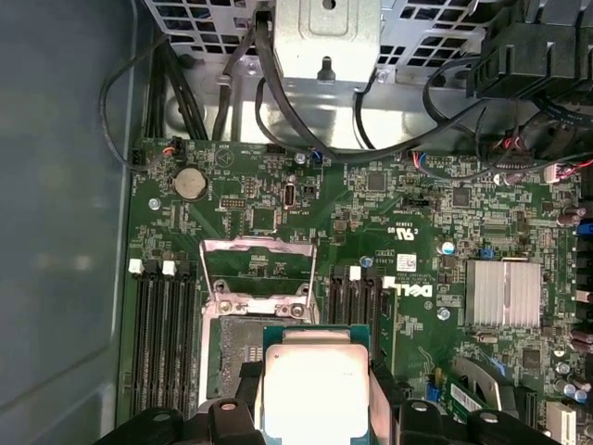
<question>If the arm was aimed at the silver finned heatsink but stopped at the chip seen at (315, 389), on which side of its target did it miss, right or left?</question>
<answer>left</answer>
<question>In a horizontally flipped copy of this photo, is the silver finned heatsink to the right or left of the chip seen at (315, 389)?</question>
<answer>left</answer>
<question>Suppose both were swapped for identical balls at the same spots. Which ball would appear tinier, the chip seen at (315, 389) or the silver finned heatsink?</question>
<answer>the silver finned heatsink</answer>
<question>Would a depth camera at this viewpoint give the silver finned heatsink a lesser depth reading than the chip seen at (315, 389)?</question>
<answer>no</answer>
